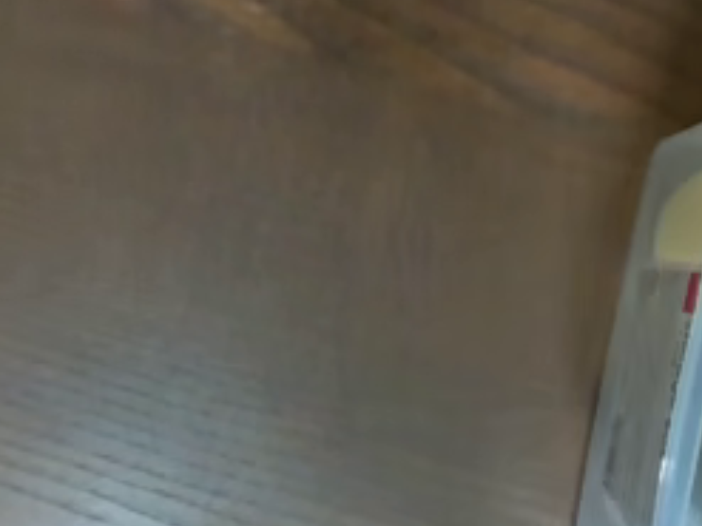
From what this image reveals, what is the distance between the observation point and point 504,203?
33.7cm

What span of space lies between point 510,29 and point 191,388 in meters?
0.17

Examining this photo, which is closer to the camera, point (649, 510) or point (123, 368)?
point (649, 510)

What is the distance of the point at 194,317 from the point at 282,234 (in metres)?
0.04

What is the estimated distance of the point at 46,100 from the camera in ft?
1.06

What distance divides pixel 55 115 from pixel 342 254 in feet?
0.36

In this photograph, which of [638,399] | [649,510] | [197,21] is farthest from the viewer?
[197,21]

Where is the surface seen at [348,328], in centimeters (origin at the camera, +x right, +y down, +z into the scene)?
(-0.1, 2.4, 33.4)

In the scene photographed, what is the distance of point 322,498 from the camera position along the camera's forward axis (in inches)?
13.15

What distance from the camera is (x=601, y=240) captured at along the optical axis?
34.0cm

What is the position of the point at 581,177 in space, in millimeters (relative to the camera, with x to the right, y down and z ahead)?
(84, -31, 339)

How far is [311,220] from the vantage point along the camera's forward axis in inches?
13.04

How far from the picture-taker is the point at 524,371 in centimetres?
34.0

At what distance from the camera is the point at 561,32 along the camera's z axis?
337 millimetres

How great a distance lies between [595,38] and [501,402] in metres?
0.14

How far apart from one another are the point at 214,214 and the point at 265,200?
0.02 metres

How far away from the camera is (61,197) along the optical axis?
0.32 m

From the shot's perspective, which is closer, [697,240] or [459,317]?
[697,240]

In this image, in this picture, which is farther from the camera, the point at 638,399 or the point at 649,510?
the point at 638,399

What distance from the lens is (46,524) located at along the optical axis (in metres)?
0.33

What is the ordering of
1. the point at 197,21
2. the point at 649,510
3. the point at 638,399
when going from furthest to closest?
the point at 197,21 > the point at 638,399 > the point at 649,510

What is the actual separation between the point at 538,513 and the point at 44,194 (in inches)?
8.40

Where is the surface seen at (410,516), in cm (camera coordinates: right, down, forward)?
(2.2, 9.4, 33.7)
